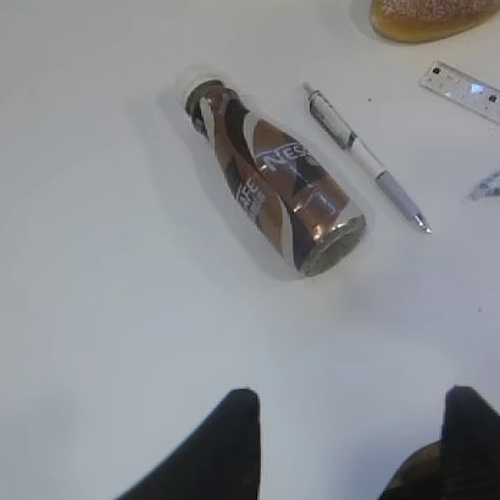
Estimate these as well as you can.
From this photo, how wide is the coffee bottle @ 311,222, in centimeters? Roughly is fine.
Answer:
About 5 centimeters.
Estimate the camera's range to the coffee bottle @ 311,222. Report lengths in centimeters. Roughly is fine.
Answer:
About 36 centimeters.
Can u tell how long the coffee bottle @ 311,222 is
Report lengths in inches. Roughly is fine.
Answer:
About 6 inches.
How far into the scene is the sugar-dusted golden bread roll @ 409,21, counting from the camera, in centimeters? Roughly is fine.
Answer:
About 45 centimeters.
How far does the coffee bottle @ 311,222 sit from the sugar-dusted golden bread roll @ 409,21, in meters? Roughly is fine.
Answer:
About 0.19 meters.
